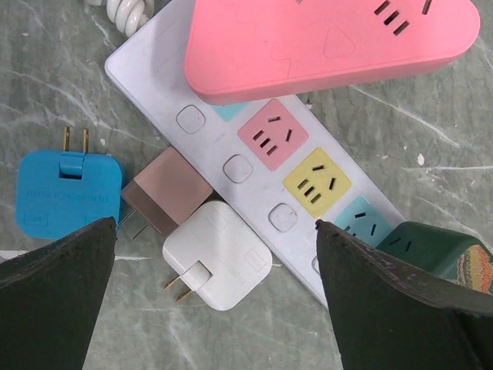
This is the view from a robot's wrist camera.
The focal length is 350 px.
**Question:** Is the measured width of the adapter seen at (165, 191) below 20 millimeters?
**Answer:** Nope

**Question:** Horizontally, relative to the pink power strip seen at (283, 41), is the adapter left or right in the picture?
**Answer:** left

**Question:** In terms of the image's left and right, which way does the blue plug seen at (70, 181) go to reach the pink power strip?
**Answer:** right

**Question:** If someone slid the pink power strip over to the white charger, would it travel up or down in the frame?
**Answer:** down

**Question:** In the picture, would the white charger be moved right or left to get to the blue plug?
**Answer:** left

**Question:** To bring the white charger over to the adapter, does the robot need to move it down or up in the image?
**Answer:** up

